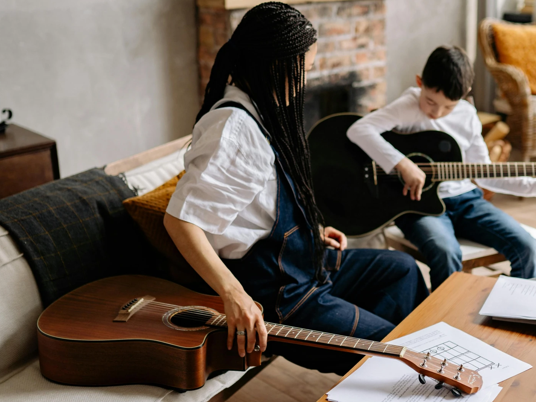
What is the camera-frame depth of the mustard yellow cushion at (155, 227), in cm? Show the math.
Edges: (172, 177), (192, 285)
Actual size parallel to the image plane ≈ 26.2 cm
Size in pixels = √((192 - 172)² + (285 - 177)²) = 110 px
Focal length ≈ 720 px
Depth = focal length · actual size / size in pixels = 720 · 26.2 / 110 = 171.5 cm
